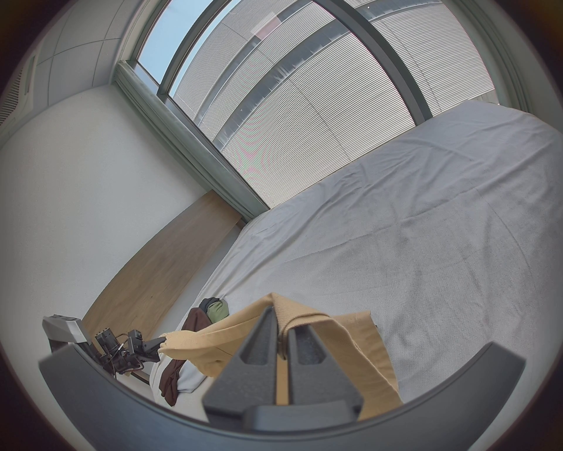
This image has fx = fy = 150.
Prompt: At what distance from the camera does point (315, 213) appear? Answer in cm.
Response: ~63.9 cm

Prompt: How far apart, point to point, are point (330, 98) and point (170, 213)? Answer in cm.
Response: ~139.7 cm

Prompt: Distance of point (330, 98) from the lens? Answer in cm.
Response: ~75.0 cm

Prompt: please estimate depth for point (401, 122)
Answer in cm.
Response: ~68.4 cm

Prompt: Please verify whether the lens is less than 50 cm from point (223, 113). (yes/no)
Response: no

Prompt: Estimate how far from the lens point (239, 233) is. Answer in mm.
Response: ~1377 mm

